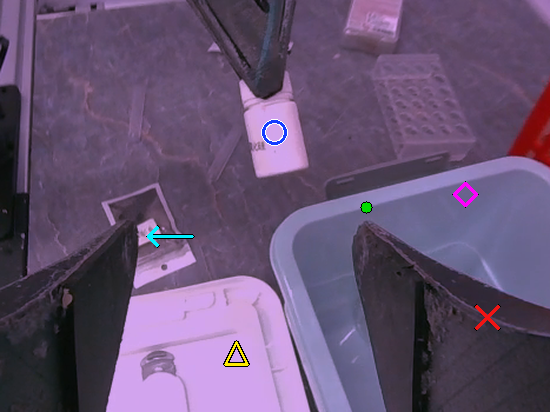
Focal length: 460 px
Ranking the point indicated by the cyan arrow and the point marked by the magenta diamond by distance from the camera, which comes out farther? point indicated by the cyan arrow
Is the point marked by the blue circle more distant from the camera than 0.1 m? yes
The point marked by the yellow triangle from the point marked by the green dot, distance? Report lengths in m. 0.172
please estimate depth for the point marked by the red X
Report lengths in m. 0.078
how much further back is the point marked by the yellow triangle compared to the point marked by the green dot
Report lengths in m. 0.081
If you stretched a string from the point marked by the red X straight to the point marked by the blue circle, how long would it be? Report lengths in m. 0.138
